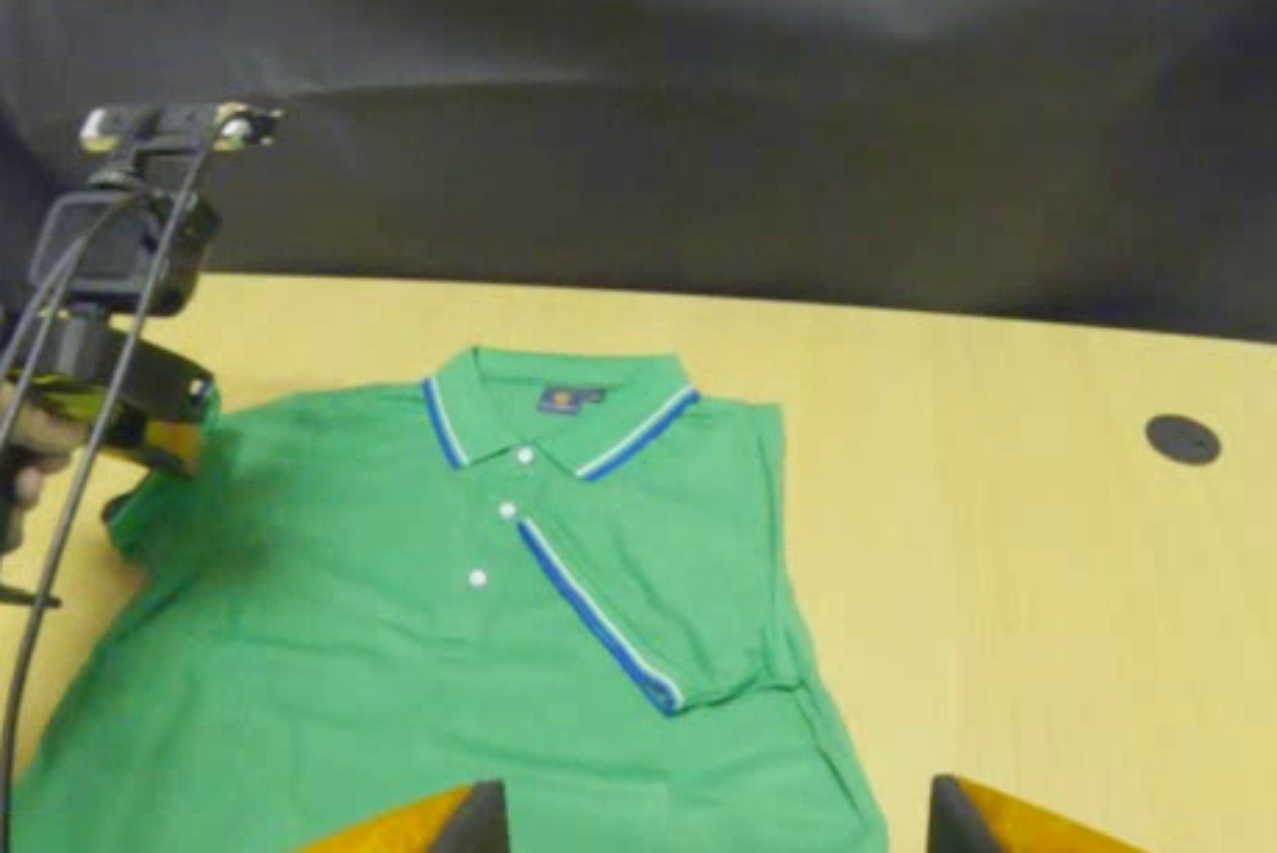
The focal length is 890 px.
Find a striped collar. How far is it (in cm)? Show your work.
Position in the image: (581, 409)
Edge pixels: (425, 409), (671, 420)
Apparent size = sqrt((671 - 425)^2 + (420 - 409)^2) = 246 px
Physical size ≈ 16.2 cm
Distance = focal length * physical size / apparent size = 890 * 16.2 / 246 = 58.6 cm
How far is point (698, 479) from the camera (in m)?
0.516
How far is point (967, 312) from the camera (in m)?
0.681
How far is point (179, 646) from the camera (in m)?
0.393
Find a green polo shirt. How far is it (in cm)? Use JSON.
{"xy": [470, 595], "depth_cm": 43.7}
